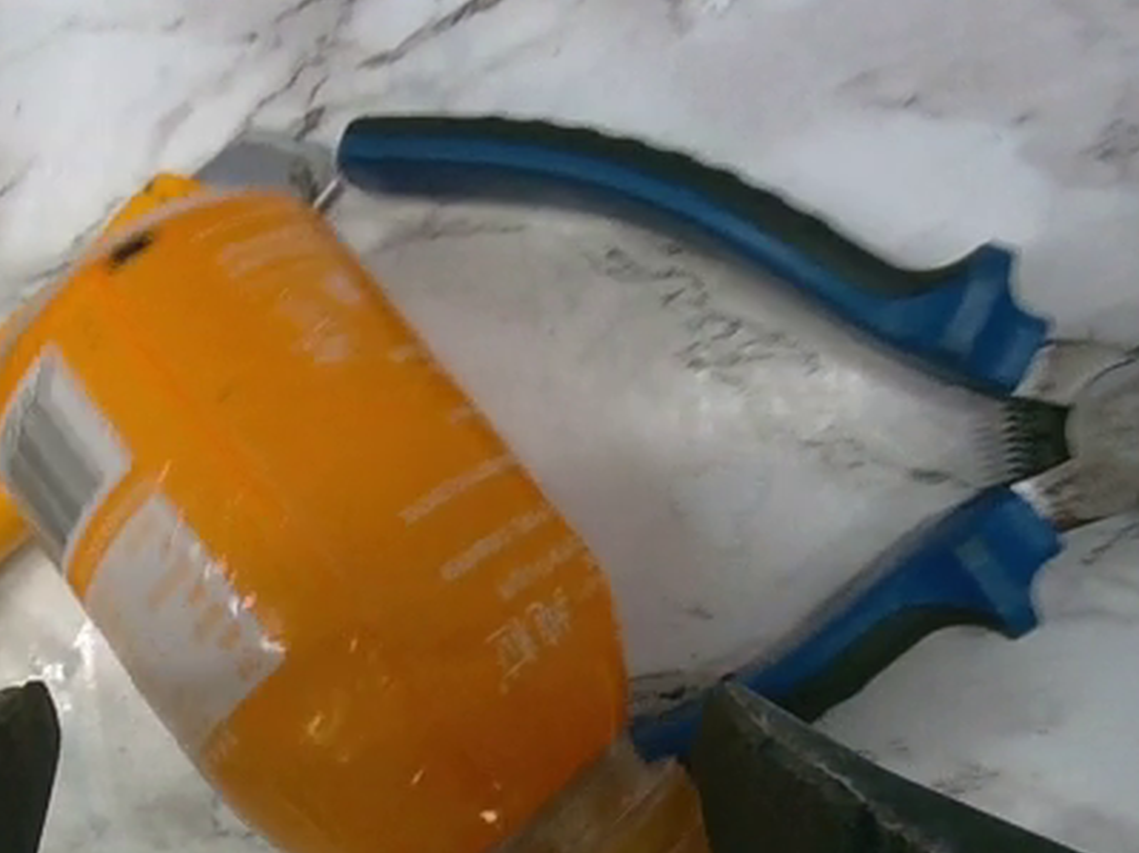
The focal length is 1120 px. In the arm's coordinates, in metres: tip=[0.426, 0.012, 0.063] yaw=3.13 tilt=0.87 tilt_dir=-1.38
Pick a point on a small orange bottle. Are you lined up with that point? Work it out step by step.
Small orange bottle: pixel (332, 577)
Where the gripper would land if it went straight down: (370, 716)
Offset right in the picture ≈ 0.001 m
Offset up in the picture ≈ 0.019 m
Picture right, in the arm's axes = (cos(yaw), sin(yaw)) = (cos(3.13), sin(3.13)) = (-1.000, 0.012)
Picture up, in the arm's axes = (-sin(yaw), cos(yaw)) = (-0.012, -1.000)
Move = offset right · picture right + offset up · picture up = 0.001 · (-1.000, 0.012) + 0.019 · (-0.012, -1.000) = (-0.001, -0.019) m
New position = tip + move = (0.426, 0.012) + (-0.001, -0.019) = (0.425, -0.007) m
Distance to move = √((-0.001)² + (-0.019)²) = 0.019 m
Lined up (within 0.02 m)? 0.019 < 0.02, so yes
